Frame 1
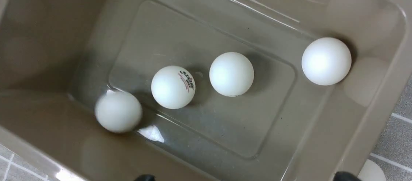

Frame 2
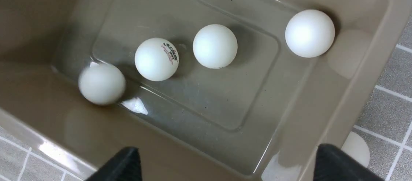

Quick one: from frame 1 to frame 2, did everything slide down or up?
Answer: up
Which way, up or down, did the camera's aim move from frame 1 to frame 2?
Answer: down
